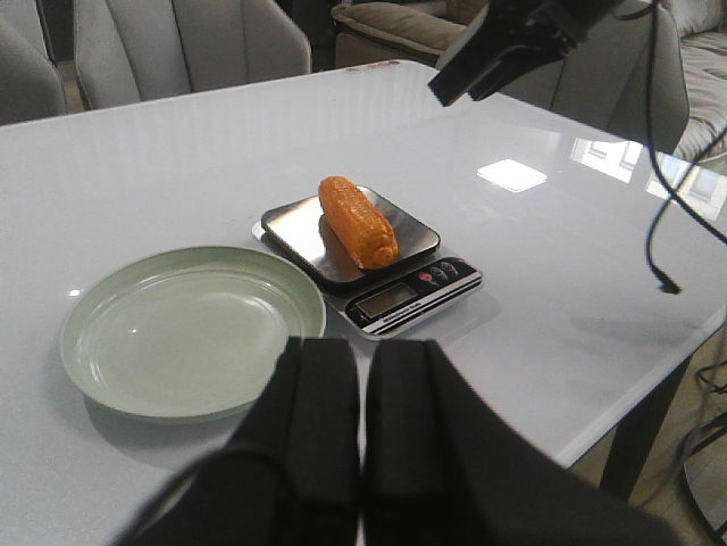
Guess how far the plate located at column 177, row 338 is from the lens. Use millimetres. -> The plate located at column 177, row 338 sits about 453mm away.
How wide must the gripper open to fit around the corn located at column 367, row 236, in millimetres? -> Approximately 43mm.
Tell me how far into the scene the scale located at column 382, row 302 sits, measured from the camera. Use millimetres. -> That's 481mm.
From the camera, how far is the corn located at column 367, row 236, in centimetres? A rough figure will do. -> About 47cm.
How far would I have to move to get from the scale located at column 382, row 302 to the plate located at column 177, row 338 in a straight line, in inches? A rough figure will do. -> approx 7in
